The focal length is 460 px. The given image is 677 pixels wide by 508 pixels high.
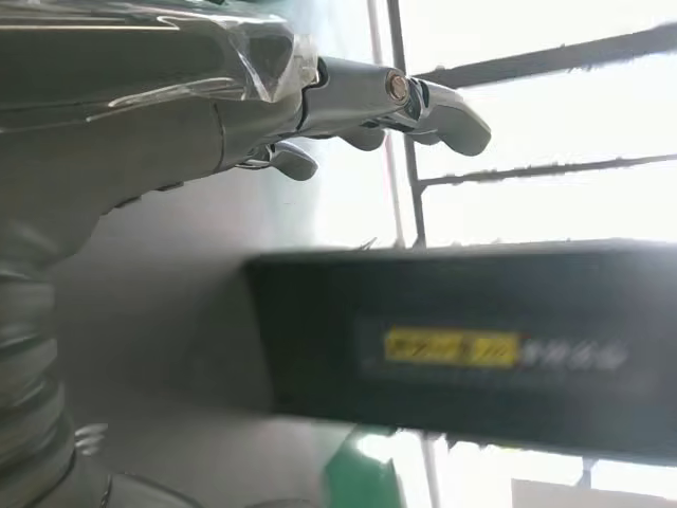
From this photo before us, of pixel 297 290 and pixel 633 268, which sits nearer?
pixel 633 268

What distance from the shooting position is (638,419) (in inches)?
10.21

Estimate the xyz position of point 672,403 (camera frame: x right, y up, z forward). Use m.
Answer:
(0.194, -0.087, 0.248)

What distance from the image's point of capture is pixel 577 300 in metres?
0.258

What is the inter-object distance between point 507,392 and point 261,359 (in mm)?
198

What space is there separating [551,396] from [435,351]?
0.079 m

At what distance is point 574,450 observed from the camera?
0.923ft

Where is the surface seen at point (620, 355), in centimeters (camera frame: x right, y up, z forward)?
(16.6, -6.0, 25.5)

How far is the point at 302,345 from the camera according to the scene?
36.2 cm

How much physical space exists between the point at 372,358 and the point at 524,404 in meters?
0.108

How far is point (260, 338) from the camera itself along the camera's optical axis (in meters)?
0.382

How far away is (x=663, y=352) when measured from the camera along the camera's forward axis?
0.244 meters

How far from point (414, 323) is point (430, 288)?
2.9cm

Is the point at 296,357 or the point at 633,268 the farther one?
the point at 296,357

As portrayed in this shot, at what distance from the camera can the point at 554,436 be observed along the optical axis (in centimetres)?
28.6

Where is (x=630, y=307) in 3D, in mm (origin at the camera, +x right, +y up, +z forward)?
(166, -30, 246)

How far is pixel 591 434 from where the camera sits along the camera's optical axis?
0.900ft

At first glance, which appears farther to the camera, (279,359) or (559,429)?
(279,359)

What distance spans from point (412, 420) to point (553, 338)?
12.2 centimetres

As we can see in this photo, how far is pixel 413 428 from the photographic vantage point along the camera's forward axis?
1.093ft

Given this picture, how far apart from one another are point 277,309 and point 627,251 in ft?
0.811
